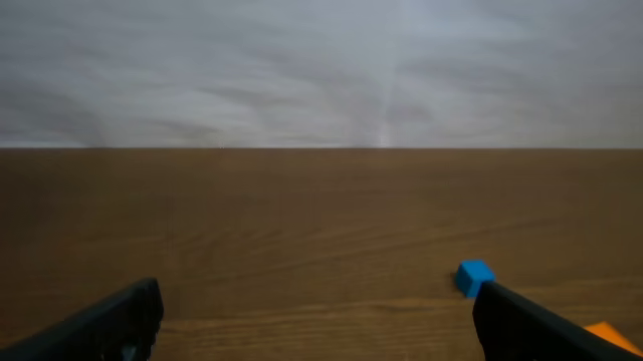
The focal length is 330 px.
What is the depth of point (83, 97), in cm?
54.4
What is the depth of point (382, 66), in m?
0.600
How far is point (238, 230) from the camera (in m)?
0.416
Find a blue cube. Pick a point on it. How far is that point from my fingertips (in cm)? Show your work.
Where the fingertips would meet: pixel (315, 301), depth ≈ 9.6 cm
Blue cube: pixel (474, 274), depth ≈ 34.0 cm
Ahead = object depth - fingertip depth = 34.0 - 9.6 = 24.4 cm
Right of the fingertips ≈ 16.8 cm
Down from the fingertips ≈ 6.2 cm
Distance = √(ahead² + right² + down²) = √(24.4² + 16.8² + 6.2²) = 30.3 cm
